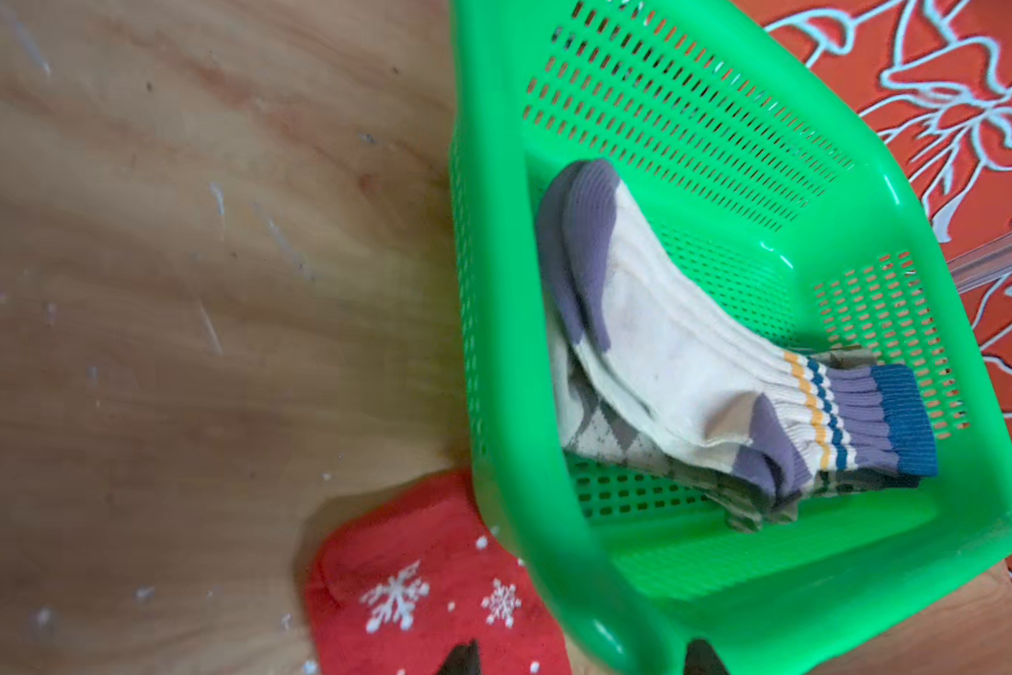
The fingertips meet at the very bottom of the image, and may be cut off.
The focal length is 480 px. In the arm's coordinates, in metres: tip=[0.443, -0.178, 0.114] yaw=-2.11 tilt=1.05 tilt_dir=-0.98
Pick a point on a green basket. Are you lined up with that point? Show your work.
Green basket: pixel (632, 70)
Where the gripper would land, going straight down: (416, 652)
Offset right in the image ≈ 0.048 m
Offset up in the image ≈ 0.235 m
Image right, in the arm's axes = (cos(yaw), sin(yaw)) = (cos(-2.11), sin(-2.11)) = (-0.513, -0.858)
Image up, in the arm's axes = (-sin(yaw), cos(yaw)) = (0.858, -0.513)
Move = offset right · image right + offset up · image up = 0.048 · (-0.513, -0.858) + 0.235 · (0.858, -0.513) = (0.177, -0.162) m
Target = tip + move = (0.443, -0.178) + (0.177, -0.162) = (0.620, -0.340) m
Distance to move = √(0.177² + (-0.162)²) = 0.240 m
Lined up (within 0.02 m)? 0.240 ≥ 0.02, so no
